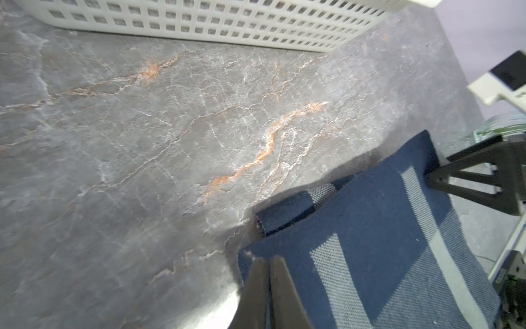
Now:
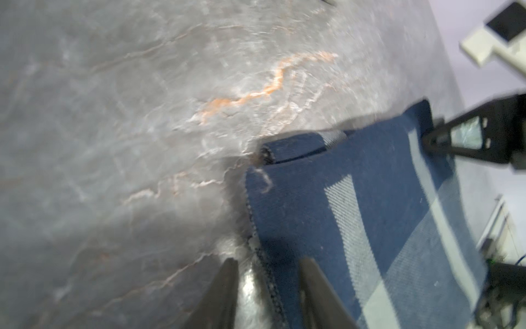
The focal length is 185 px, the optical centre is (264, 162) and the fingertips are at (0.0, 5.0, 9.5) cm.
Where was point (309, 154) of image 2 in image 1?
[296, 220]
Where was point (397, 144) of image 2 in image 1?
[387, 189]
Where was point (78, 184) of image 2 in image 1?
[118, 274]
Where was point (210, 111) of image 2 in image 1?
[211, 192]
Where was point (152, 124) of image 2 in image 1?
[166, 214]
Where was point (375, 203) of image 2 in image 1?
[363, 253]
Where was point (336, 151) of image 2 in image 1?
[321, 212]
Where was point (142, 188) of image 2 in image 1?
[162, 269]
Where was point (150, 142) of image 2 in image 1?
[166, 229]
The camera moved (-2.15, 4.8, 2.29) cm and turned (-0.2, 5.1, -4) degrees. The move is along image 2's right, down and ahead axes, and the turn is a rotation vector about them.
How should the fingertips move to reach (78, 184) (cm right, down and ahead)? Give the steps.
In image 1: (118, 274)
Lens distortion: small
Without the rotation = (118, 274) rotated by (0.2, -5.1, 4) degrees = (81, 270)
Disparity in y = 270 - 184 = 86 px
Pixels from centre = 270 - 162 = 108 px
Depth = (focal length × move down - pixels from centre × move ahead) / disparity = (185 × 4.8 - 108 × 2.29) / 86 = (888 - 247.32) / 86 = 640.68 / 86 = 7.4 cm
Right of the camera = (x - centre x) × depth / focal length = (78 - 264) × 7.4 / 185 = -7.4 cm
Down from the camera = (y - centre y) × depth / focal length = (184 - 162) × 7.4 / 185 = 0.9 cm
From the fingertips = (right, down, depth) - fingertips = (-7.4, 0.9, 7.4) - (0.0, 5.0, 9.5) = (-7.4, -4.1, -2.1) cm
Is that point where the fingertips would close? no
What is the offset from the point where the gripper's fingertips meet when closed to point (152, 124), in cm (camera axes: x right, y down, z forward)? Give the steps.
In image 1: (166, 214)
Lens distortion: small
Without the rotation = (166, 214) rotated by (0.2, -5.1, 4) degrees = (140, 208)
Disparity in y = 208 - 124 = 84 px
Pixels from centre = 208 - 162 = 46 px
Depth = (focal length × move down - pixels from centre × move ahead) / disparity = (185 × 4.8 - 46 × 2.29) / 84 = (888 - 105.34) / 84 = 782.66 / 84 = 9.3 cm
Right of the camera = (x - centre x) × depth / focal length = (152 - 264) × 9.3 / 185 = -5.6 cm
Down from the camera = (y - centre y) × depth / focal length = (124 - 162) × 9.3 / 185 = -1.9 cm
From the fingertips = (right, down, depth) - fingertips = (-5.6, -1.9, 9.3) - (0.0, 5.0, 9.5) = (-5.6, -6.9, -0.2) cm
Is that point where the fingertips would close? no
